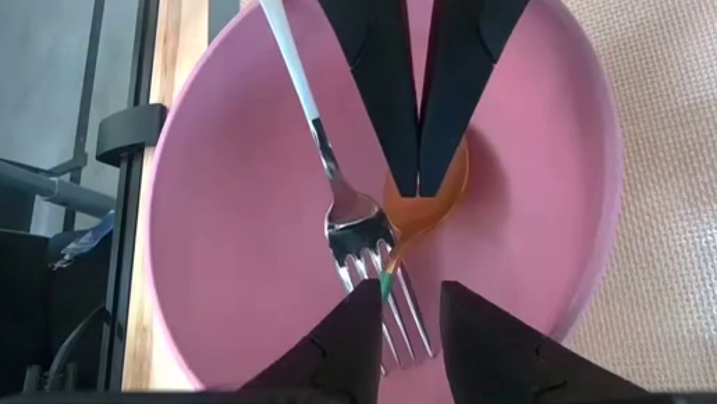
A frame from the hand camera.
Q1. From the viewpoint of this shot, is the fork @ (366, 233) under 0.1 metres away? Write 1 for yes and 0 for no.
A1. 0

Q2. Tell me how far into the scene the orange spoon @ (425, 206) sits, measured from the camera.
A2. 0.164 metres

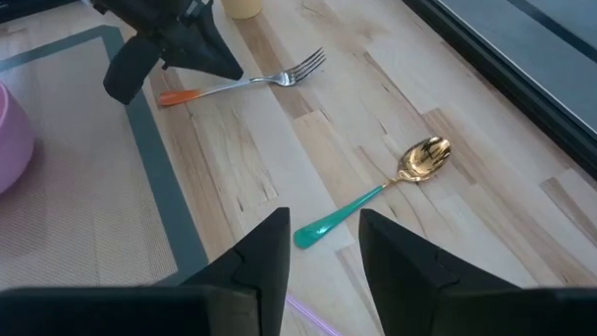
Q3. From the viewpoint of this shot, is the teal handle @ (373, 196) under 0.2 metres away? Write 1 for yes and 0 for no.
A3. 0

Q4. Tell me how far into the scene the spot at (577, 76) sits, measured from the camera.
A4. 0.346 metres

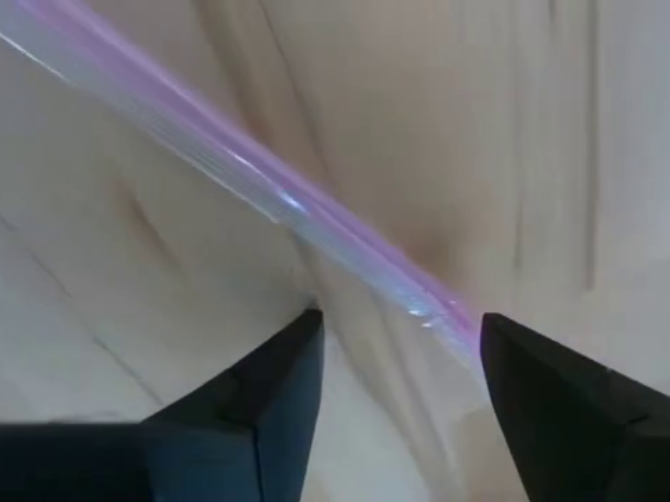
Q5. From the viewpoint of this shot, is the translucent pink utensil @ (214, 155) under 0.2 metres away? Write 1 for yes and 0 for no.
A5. 1

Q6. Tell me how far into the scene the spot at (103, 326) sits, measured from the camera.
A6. 0.087 metres

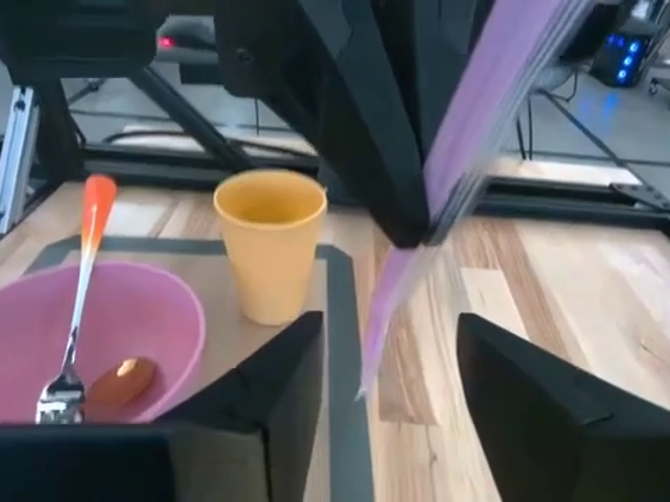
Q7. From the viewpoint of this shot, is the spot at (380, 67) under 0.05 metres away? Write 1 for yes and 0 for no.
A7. 0

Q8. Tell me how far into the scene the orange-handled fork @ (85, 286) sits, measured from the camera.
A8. 0.299 metres

